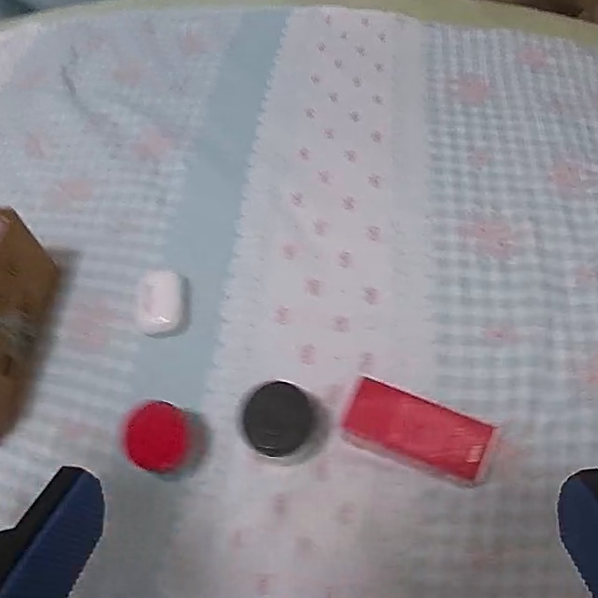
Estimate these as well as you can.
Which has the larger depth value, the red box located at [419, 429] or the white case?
The white case
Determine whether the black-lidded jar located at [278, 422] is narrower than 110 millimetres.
Yes
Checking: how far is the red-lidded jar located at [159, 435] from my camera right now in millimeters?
353 millimetres
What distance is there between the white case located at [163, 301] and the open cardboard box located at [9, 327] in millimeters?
130 millimetres
